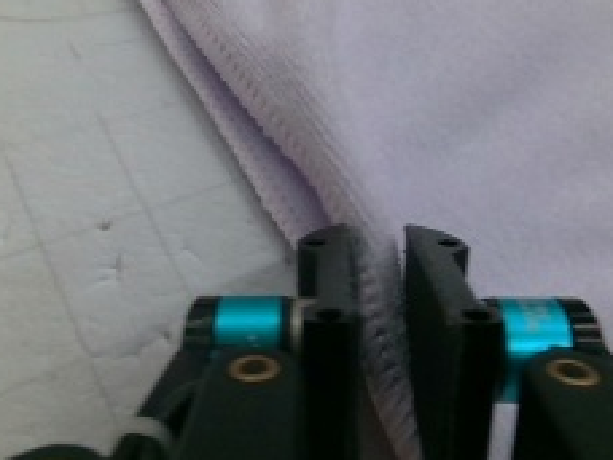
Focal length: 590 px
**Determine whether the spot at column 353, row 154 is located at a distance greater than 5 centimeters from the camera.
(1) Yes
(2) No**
1

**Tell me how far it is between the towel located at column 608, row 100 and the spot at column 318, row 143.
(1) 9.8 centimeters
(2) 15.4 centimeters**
1

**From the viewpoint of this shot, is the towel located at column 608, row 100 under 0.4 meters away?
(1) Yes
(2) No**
1

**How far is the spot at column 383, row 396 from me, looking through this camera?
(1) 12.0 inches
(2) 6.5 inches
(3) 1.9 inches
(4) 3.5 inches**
4

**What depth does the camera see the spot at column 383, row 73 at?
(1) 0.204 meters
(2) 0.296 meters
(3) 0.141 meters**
3

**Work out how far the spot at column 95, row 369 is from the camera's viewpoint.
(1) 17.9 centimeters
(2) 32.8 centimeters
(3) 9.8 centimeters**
3

